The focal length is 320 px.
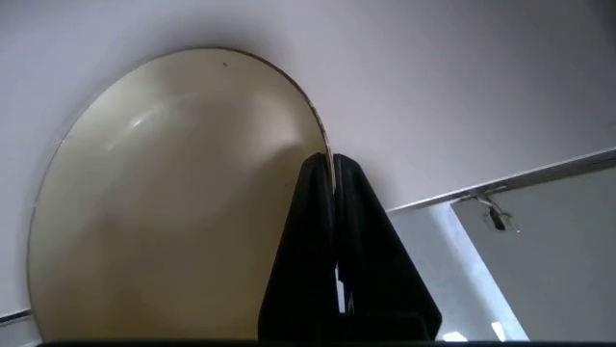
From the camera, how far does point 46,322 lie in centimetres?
14.0

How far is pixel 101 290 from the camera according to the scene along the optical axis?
15.4cm

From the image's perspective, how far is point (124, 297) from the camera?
0.511 ft

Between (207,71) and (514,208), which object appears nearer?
(207,71)

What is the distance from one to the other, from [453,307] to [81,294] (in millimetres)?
526

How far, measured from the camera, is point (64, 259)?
15.4cm

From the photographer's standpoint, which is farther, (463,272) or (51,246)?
(463,272)

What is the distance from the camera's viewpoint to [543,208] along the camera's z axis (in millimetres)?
245

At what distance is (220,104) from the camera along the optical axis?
6.63 inches

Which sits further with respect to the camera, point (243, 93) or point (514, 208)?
point (514, 208)

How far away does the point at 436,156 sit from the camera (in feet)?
0.53

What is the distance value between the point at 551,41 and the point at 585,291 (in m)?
0.21

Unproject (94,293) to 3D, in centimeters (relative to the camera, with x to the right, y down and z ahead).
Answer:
(-10.5, 5.9, 15.3)

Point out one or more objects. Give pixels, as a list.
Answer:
- plate [173,183]

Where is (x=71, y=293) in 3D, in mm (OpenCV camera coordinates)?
(-113, 58, 149)

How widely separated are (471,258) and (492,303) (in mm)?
74

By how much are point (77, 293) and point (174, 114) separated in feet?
0.33

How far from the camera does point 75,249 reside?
0.518 ft
